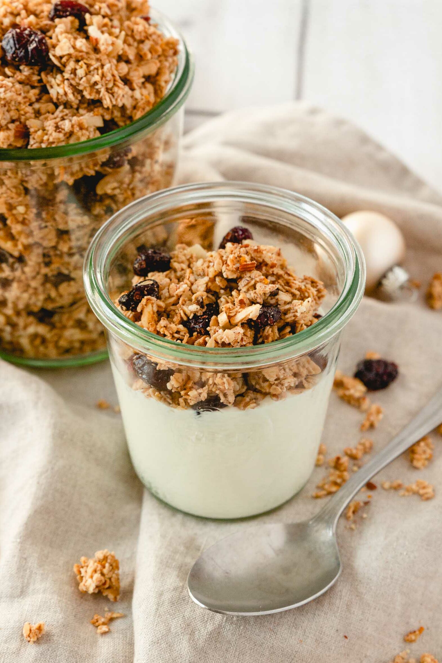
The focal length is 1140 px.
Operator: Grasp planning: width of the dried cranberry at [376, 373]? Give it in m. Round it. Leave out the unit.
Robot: 0.01
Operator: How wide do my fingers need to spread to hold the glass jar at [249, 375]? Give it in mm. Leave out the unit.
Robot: 71
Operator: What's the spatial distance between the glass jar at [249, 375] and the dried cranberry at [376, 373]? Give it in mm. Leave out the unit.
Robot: 103
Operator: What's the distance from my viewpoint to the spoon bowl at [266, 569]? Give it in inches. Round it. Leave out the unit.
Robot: 14
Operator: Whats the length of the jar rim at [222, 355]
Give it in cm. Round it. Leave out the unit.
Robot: 9
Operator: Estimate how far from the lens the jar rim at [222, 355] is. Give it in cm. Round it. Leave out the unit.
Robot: 32
